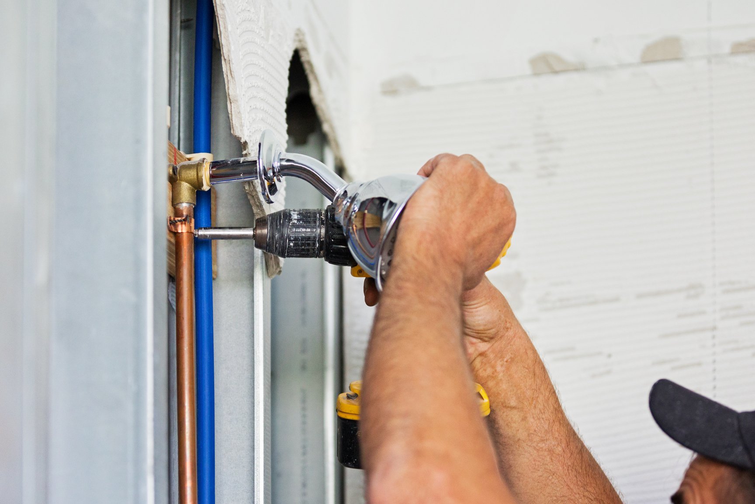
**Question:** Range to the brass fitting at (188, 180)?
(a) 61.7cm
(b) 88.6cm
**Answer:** a

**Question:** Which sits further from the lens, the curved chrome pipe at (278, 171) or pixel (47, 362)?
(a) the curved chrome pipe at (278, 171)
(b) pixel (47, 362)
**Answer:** a

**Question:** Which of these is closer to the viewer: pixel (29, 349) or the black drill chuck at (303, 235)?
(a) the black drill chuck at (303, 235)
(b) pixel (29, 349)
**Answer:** b

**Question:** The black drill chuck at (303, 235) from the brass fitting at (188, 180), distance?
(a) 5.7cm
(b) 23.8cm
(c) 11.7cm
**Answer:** c

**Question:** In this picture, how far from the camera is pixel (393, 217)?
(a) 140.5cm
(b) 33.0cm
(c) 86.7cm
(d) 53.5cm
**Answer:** d

